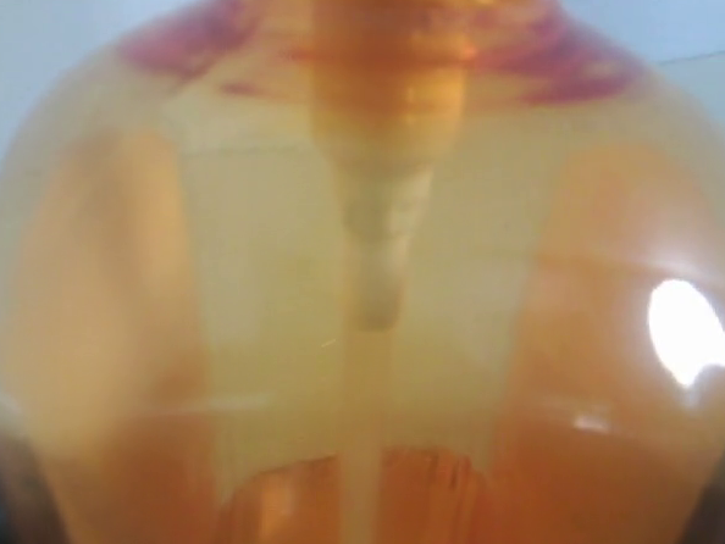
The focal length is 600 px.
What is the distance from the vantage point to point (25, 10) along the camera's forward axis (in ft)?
1.120

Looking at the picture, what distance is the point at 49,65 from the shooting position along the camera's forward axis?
372mm

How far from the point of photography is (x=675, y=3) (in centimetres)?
40.3

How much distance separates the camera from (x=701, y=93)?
0.434 m

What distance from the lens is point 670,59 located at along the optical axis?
0.440m

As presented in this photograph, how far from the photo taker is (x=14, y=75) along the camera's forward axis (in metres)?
0.375

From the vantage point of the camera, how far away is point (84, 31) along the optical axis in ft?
1.168

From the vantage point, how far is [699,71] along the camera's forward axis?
444mm

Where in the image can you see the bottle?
(367, 290)
